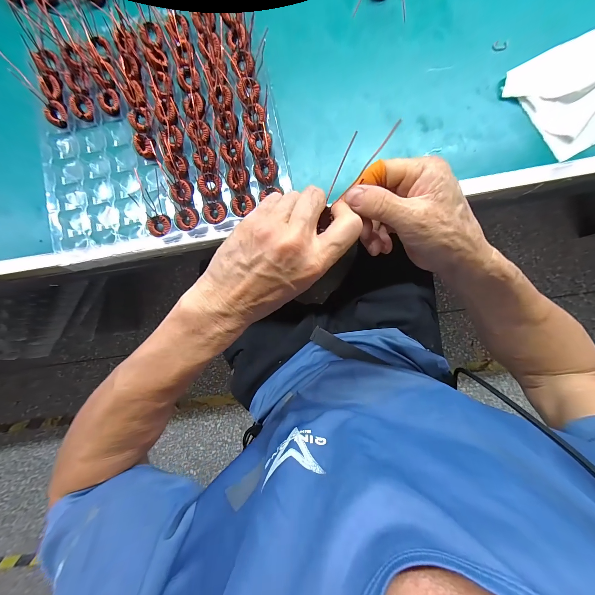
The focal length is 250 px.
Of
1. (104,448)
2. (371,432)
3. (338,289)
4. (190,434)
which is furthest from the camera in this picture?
(190,434)

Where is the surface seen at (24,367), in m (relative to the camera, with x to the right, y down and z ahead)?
(-1.116, 0.286, 1.028)

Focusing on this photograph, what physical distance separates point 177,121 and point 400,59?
27.8 centimetres

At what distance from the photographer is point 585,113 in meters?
0.282

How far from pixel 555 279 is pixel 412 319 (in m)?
0.975

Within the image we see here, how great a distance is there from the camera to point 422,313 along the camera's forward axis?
40.6 cm

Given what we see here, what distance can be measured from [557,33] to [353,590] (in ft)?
1.837

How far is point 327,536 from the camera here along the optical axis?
0.538ft

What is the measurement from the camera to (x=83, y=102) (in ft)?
1.023

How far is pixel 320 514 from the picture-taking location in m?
0.178

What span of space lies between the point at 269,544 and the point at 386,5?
55.9cm

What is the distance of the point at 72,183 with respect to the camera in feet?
1.041

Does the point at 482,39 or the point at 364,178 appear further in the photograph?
the point at 482,39

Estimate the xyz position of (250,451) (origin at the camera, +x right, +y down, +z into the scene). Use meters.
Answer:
(-0.058, 0.190, 0.311)

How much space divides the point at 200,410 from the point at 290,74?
1.071 meters

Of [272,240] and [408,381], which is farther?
[408,381]

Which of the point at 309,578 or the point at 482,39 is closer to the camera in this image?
the point at 309,578

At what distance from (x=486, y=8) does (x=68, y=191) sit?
56.6 cm

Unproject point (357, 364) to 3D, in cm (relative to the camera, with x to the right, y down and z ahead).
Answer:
(8.1, 9.0, 33.6)

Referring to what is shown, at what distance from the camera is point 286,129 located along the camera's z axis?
31.0 cm

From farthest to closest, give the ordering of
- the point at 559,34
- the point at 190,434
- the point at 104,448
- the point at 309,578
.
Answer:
the point at 190,434 > the point at 559,34 > the point at 104,448 > the point at 309,578

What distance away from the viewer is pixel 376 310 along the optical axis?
41.3 cm

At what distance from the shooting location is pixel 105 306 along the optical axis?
891 millimetres
